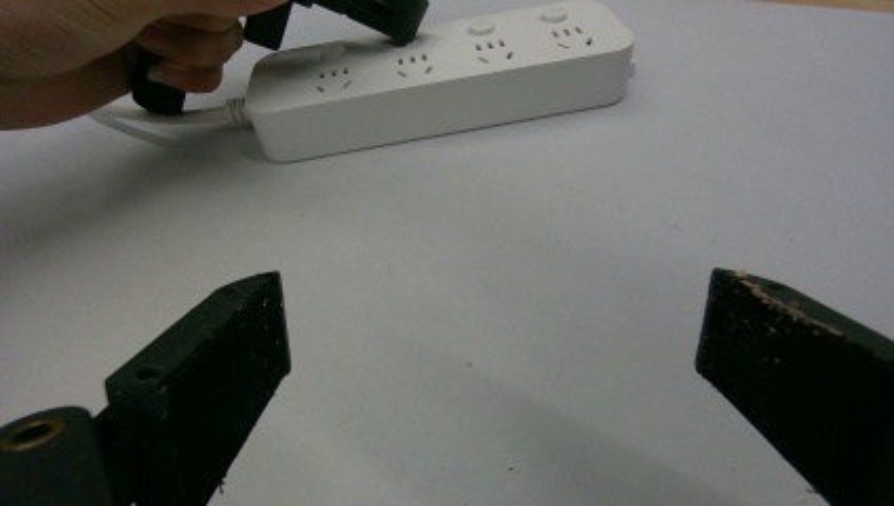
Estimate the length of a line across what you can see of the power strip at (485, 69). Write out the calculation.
Actual size ≈ 19.0 cm
Edges: (250, 112), (630, 44)
Size in the image = √((630 - 250)² + (112 - 44)²) = 386 px
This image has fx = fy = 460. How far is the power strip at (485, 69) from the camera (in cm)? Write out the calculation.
Depth = focal length × actual size / size in the image = 460 × 19.0 / 386 = 22.6 cm
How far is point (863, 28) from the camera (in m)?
0.27
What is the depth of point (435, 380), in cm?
15.5
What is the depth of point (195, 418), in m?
0.06
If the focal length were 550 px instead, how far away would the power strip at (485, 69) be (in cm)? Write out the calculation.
Depth = focal length × actual size / size in the image = 550 × 19.0 / 386 = 27.1 cm
